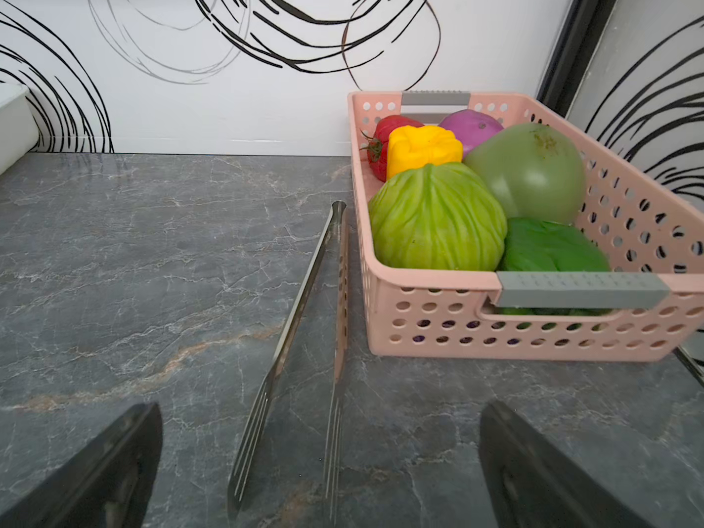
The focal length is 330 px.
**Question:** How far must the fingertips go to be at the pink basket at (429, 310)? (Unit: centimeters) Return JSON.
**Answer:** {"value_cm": 11.2}

